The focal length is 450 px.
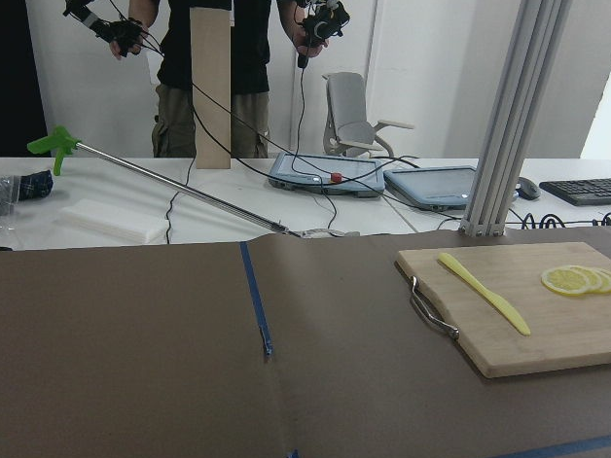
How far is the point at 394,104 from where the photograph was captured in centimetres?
265.2

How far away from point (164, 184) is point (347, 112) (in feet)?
4.595

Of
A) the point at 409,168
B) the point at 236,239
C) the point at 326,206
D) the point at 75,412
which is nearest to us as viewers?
the point at 75,412

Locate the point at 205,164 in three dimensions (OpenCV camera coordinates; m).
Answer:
(-0.267, -0.172, 1.215)

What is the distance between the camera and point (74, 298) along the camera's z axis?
20.61 inches

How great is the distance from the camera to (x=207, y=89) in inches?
44.81

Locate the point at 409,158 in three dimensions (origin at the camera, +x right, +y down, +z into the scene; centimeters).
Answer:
(32.1, -21.7, 140.4)

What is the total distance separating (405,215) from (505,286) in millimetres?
483

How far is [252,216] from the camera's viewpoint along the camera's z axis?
3.024 ft

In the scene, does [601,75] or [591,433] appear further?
[601,75]

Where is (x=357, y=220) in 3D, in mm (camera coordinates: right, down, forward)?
(117, -20, 1015)

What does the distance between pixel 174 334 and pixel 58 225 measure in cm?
55.1

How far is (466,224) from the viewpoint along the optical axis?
0.735 m

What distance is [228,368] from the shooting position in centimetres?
44.7

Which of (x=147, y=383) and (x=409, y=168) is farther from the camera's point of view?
(x=409, y=168)

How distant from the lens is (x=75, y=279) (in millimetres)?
556

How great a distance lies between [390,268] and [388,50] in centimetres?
216.6

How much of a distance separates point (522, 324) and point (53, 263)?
58.2 cm

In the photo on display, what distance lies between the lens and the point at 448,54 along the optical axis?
2595 millimetres

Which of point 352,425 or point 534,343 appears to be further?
point 534,343

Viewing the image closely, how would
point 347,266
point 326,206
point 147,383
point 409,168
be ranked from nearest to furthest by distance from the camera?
point 147,383 < point 347,266 < point 326,206 < point 409,168

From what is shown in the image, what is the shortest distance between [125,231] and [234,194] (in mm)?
298

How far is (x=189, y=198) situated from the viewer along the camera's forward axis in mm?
1051
